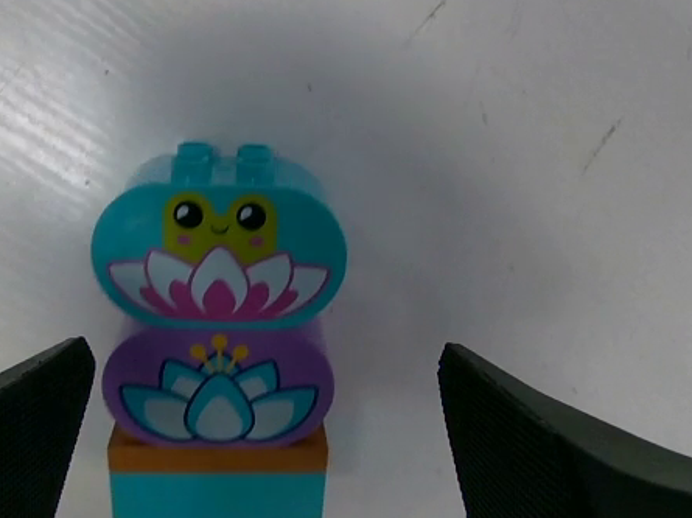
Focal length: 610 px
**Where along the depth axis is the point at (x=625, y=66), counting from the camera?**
approx. 179 millimeters

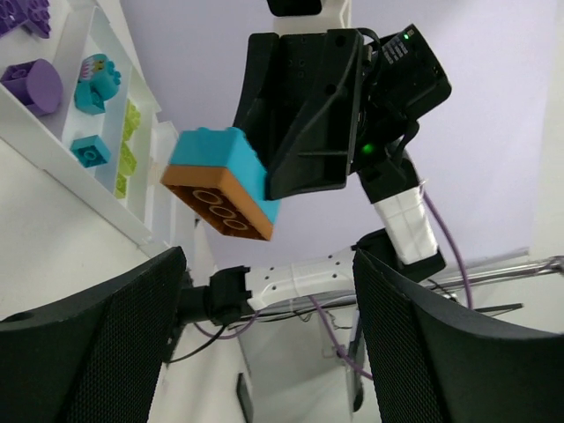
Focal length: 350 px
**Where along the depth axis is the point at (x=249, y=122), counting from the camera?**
approx. 220 millimeters

